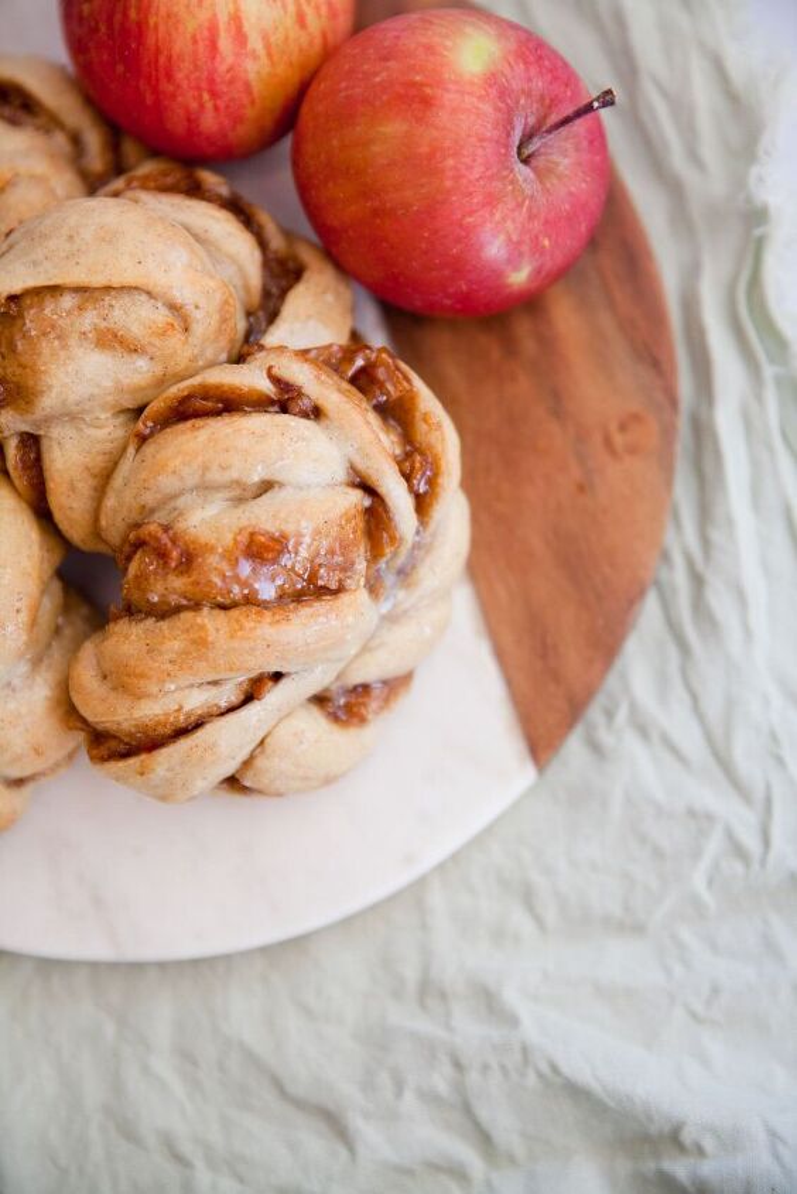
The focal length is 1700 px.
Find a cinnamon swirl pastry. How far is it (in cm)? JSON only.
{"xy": [270, 574], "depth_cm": 35.5}
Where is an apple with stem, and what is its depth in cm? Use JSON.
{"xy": [451, 161], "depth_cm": 38.4}
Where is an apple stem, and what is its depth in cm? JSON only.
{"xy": [565, 120], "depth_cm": 38.8}
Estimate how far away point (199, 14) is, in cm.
38.3
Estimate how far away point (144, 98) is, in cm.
39.5
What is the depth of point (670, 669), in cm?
44.6
